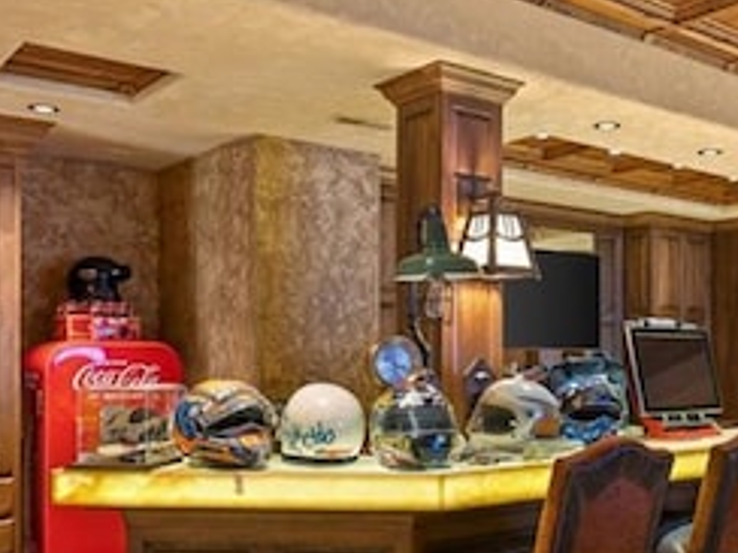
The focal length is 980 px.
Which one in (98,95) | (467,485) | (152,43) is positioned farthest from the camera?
(98,95)

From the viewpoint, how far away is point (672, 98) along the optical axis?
4574mm

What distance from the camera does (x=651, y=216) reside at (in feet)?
25.9

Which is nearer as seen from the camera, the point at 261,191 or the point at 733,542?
the point at 733,542

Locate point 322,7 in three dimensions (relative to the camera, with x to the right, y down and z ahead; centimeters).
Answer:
(-14, -88, 342)

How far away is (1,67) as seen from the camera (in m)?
4.28

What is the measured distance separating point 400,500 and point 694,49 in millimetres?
2973

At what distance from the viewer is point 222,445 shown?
290cm

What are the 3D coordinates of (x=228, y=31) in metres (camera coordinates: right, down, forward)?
(-0.46, -0.83, 3.57)

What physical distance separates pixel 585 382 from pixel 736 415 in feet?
18.3

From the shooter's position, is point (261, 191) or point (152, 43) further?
point (261, 191)

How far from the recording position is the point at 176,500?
112 inches

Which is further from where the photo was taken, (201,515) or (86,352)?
(86,352)

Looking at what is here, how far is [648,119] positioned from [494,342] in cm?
144

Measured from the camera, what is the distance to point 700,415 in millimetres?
3837

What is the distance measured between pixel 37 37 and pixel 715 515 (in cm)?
278

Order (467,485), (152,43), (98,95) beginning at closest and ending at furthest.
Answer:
(467,485), (152,43), (98,95)

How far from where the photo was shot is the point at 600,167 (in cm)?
644

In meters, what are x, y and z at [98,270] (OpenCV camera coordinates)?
(-1.39, -0.01, 5.40)

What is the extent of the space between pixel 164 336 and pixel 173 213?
2.35 feet

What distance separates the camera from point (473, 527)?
3.02 metres

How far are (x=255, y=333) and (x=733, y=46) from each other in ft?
8.97

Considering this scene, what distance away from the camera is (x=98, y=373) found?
16.4ft
